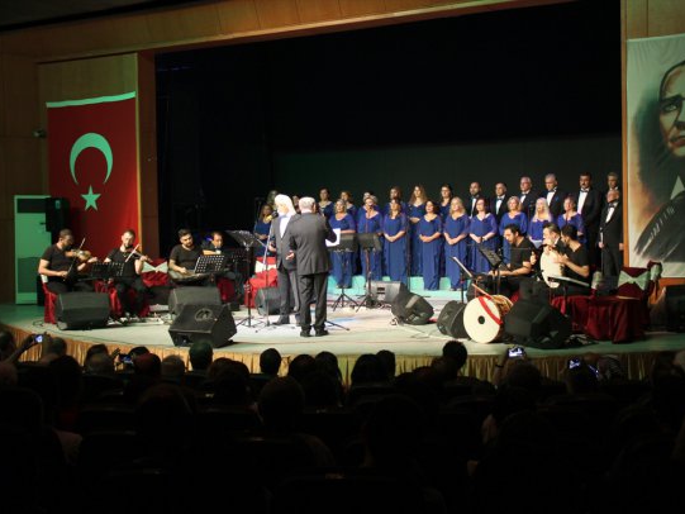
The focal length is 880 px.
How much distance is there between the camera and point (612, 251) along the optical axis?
12.5 meters

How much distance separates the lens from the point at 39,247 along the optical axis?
14483mm

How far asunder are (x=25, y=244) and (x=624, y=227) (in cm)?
934

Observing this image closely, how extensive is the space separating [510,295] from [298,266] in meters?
2.56

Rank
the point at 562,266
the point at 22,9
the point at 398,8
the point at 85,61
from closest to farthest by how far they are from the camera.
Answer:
the point at 22,9
the point at 562,266
the point at 398,8
the point at 85,61

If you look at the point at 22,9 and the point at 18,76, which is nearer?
the point at 22,9

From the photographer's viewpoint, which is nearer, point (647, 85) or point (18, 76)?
point (647, 85)

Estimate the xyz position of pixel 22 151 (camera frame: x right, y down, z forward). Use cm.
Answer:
(-537, -177, 1490)

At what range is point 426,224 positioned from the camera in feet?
47.4

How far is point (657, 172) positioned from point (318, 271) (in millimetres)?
4399

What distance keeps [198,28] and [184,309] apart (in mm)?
5947

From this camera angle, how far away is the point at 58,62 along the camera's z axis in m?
14.9

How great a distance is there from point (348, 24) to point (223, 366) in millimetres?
8508

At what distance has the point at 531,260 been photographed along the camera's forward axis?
33.2ft

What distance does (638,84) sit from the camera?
10.7m

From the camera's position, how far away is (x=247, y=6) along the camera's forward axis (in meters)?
13.1

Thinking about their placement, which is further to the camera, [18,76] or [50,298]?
[18,76]

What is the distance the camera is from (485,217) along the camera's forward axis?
13768mm

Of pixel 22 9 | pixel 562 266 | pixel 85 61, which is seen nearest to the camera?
pixel 22 9

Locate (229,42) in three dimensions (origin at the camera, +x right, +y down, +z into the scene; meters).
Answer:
(-1.71, -3.27, 13.49)

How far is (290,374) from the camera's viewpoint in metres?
5.16

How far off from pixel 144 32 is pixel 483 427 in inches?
456

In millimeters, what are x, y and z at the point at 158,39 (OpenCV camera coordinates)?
(-2890, -3419, 13971)
